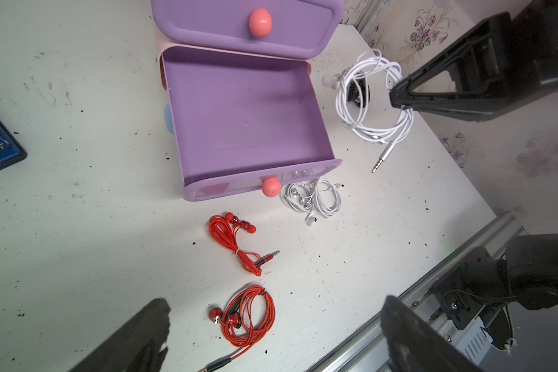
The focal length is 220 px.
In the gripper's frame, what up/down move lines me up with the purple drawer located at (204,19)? up 126 mm
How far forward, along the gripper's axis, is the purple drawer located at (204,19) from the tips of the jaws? approximately 197 mm
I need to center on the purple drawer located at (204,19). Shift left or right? left
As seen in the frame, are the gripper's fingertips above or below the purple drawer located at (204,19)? below
